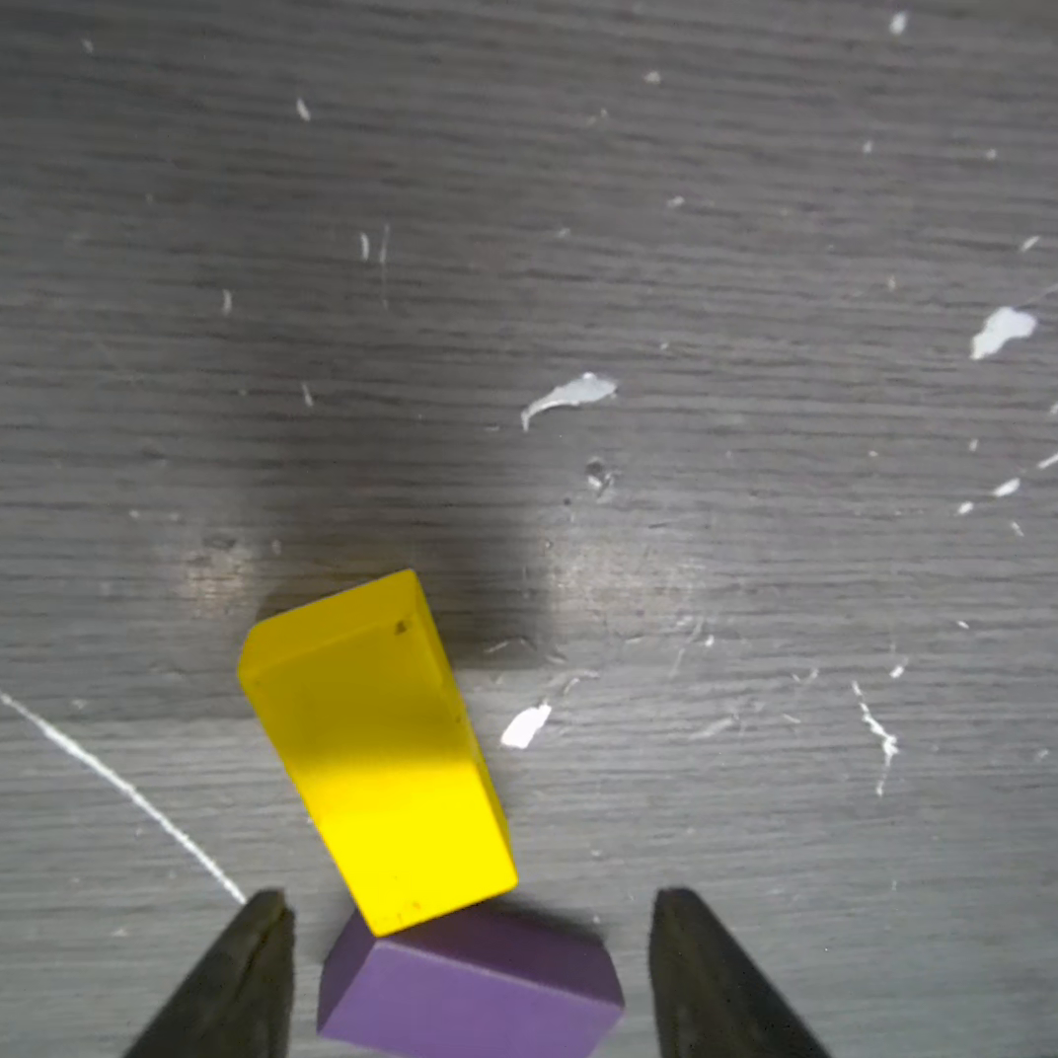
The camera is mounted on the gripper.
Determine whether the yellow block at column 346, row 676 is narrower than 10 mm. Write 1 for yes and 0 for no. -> 0
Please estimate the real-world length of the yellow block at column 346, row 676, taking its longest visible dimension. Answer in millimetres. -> 61 mm
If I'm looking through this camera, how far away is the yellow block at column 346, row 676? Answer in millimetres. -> 103 mm
